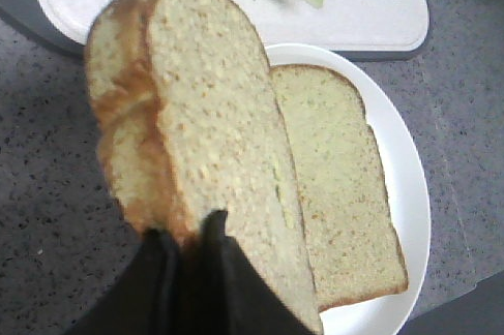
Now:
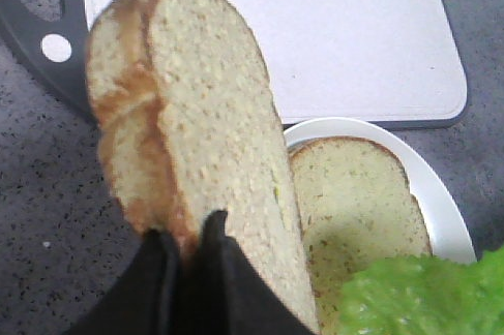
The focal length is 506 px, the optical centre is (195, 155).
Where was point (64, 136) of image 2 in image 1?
[2, 55]
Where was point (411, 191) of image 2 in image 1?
[368, 122]
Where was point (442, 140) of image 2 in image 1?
[401, 72]
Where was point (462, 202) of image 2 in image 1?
[417, 134]
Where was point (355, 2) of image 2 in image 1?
out of view
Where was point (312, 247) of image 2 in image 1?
hidden
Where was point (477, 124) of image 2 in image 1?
[436, 57]
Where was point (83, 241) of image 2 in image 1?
[26, 167]
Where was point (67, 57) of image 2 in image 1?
out of view
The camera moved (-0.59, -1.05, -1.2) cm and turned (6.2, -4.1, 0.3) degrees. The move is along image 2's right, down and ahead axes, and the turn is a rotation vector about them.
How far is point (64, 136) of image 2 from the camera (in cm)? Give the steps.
In image 1: (2, 55)
Lens distortion: small
Corrected for the turn = (2, 55) rotated by (-6.2, 4.1, -0.3) degrees = (45, 114)
Parallax in y = 114 - 136 = -22 px
Pixels from centre = 114 - 155 = -41 px
Depth = (focal length × move down - pixels from centre × move ahead) / parallax = (506 × (-1.05) - (-41) × (-1.2)) / (-22) = (-531.3 - 49.2) / (-22) = -580.5 / (-22) = 26.4 cm
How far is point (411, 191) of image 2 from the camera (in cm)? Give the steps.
In image 1: (368, 122)
Lens distortion: small
Corrected for the turn = (368, 122) rotated by (-6.2, 4.1, -0.3) degrees = (409, 176)
Parallax in y = 176 - 191 = -15 px
Pixels from centre = 176 - 155 = 21 px
Depth = (focal length × move down - pixels from centre × move ahead) / parallax = (506 × (-1.05) - 21 × (-1.2)) / (-15) = (-531.3 - (-25.2)) / (-15) = -506.1 / (-15) = 33.7 cm
